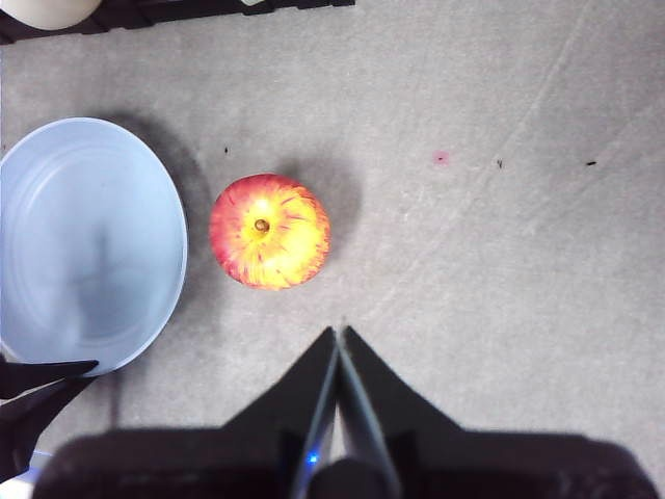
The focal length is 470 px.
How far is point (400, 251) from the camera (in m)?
0.324
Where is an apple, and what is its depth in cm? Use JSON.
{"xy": [270, 231], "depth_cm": 28.4}
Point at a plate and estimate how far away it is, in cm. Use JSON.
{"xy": [84, 243], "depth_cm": 39.6}
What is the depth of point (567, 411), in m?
0.293
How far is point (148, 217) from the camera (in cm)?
38.0
